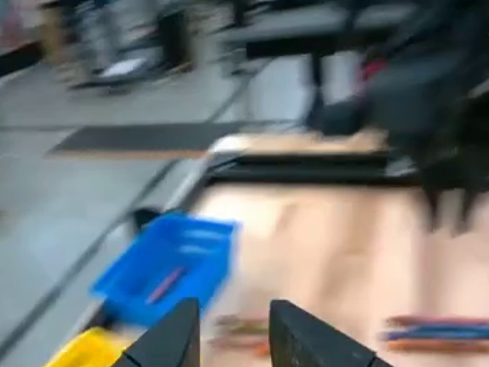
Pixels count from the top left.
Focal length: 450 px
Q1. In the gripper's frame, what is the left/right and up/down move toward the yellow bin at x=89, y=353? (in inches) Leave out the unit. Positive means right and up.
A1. [-4.5, -7.7]

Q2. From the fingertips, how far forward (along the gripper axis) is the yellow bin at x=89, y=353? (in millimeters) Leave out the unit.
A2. 271

